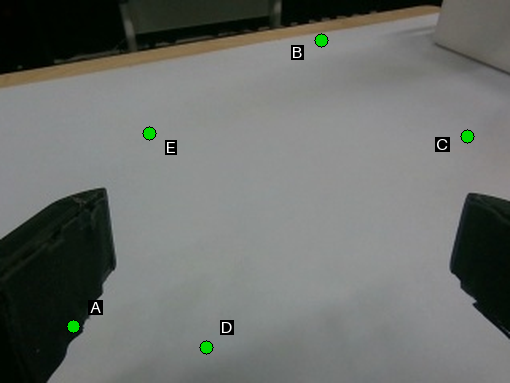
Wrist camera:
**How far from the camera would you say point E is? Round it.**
Around 30 centimeters.

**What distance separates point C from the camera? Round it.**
Around 30 centimeters.

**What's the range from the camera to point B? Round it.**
Around 47 centimeters.

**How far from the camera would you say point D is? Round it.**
Around 16 centimeters.

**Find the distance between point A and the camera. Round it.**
Around 7 centimeters.

